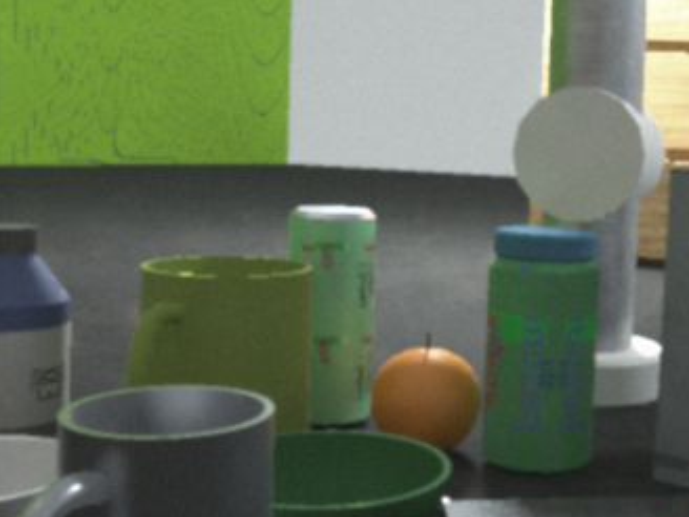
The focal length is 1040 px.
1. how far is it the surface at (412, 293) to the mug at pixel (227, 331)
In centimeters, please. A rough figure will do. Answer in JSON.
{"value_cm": 68}
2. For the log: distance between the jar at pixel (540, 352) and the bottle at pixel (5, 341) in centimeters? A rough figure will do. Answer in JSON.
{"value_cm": 27}
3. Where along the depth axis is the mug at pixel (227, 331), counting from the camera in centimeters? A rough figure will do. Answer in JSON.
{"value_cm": 56}
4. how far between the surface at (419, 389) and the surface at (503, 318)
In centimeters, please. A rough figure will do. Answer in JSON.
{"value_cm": 6}
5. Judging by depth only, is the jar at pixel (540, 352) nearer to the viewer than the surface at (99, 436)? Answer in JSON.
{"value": false}
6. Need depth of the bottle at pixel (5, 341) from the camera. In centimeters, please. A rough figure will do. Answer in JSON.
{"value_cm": 56}
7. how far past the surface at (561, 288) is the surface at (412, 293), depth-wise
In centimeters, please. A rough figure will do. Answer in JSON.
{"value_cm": 68}
